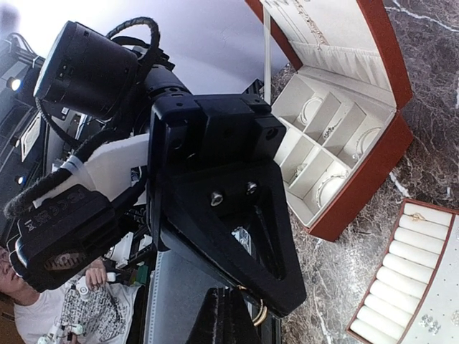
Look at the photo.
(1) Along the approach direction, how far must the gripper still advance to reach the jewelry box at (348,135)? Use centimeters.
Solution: 24.5 cm
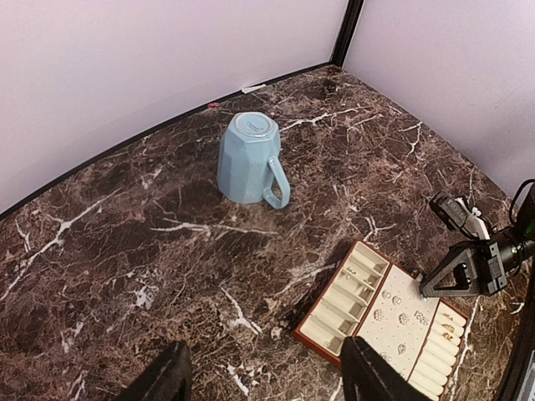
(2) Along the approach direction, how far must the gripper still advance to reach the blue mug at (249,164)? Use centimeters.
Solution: 27.0 cm
